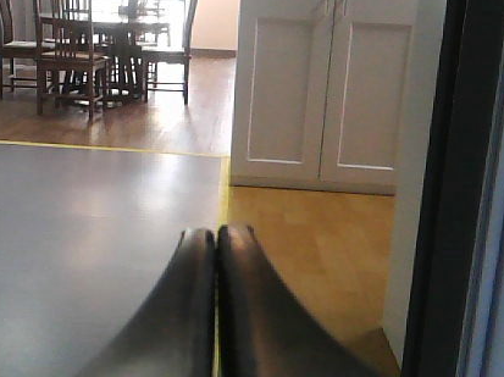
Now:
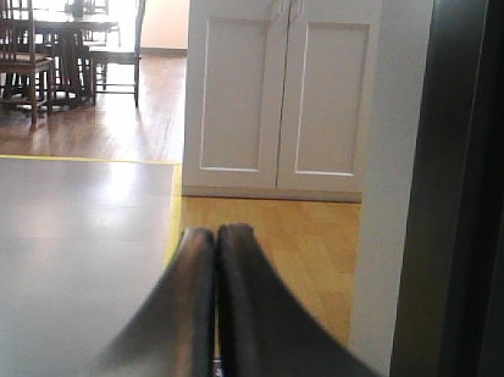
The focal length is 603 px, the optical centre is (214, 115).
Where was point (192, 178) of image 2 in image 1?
[239, 169]
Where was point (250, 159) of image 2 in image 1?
[295, 152]
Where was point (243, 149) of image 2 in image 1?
[288, 142]
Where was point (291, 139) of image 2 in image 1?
[333, 134]
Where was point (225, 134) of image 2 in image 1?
[271, 128]
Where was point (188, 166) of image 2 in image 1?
[236, 158]
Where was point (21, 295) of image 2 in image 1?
[87, 264]
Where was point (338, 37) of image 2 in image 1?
[381, 37]
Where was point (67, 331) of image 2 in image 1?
[129, 294]
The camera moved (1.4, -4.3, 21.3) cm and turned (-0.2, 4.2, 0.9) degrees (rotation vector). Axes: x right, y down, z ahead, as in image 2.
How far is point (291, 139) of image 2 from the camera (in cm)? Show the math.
Match in image 1: (333, 134)
Lens distortion: small
Without the rotation = (333, 134) rotated by (0.2, -4.2, -0.9) degrees = (288, 130)
Disparity in y = 130 − 139 = -9 px, too small to triangulate
Estimated depth ≈ 316.2 cm
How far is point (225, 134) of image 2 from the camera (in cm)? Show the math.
Match in image 1: (271, 128)
Lens distortion: small
Without the rotation = (271, 128) rotated by (0.2, -4.2, -0.9) degrees = (227, 125)
Disparity in y = 125 − 134 = -9 px, too small to triangulate
Estimated depth ≈ 318.8 cm
